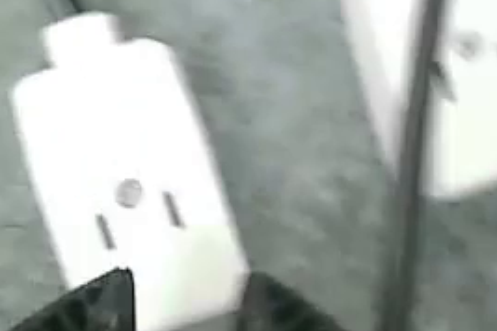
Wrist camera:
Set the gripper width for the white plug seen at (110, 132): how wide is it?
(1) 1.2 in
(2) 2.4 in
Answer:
1
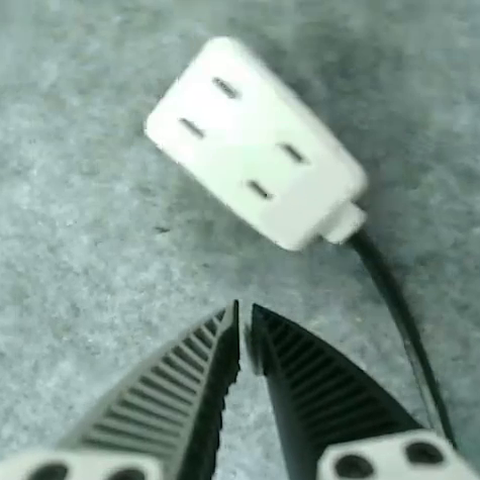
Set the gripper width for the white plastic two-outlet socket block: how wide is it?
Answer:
1.2 in
